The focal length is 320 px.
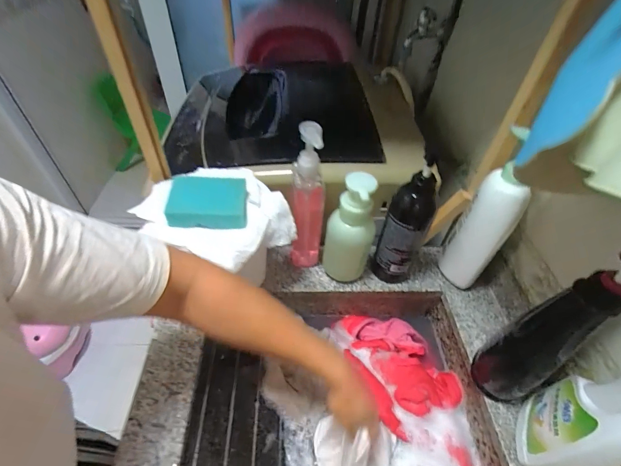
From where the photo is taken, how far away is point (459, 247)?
1.698ft

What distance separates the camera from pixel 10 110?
1137mm

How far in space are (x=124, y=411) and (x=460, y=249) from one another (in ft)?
3.75

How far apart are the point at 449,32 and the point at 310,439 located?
0.83m

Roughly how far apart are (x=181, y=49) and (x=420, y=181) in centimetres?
93.0

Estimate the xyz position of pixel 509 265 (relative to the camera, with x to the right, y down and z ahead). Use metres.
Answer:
(0.317, 0.051, 0.504)

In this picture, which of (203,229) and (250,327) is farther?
(203,229)

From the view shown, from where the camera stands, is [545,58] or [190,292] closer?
[190,292]

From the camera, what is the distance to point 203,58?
0.97 m

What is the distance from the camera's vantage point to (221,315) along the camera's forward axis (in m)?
0.33

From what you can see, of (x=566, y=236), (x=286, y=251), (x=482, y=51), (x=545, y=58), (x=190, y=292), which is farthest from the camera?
(x=482, y=51)

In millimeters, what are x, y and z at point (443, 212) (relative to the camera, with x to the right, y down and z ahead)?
(237, -37, 563)

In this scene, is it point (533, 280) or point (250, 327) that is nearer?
point (250, 327)

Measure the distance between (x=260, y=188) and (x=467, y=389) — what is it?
0.44 metres

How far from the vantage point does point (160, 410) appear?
40.3cm

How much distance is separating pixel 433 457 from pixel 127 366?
1029 millimetres

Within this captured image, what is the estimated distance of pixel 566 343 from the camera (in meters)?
0.35

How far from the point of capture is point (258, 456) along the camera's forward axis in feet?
1.44

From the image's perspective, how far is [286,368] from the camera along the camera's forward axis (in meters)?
0.51

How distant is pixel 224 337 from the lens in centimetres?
33.4

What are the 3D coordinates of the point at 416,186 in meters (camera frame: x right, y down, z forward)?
(0.145, -0.063, 0.433)

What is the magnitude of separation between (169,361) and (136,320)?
829 millimetres

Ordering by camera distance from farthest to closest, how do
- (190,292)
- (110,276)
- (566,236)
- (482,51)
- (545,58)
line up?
1. (482,51)
2. (566,236)
3. (545,58)
4. (190,292)
5. (110,276)
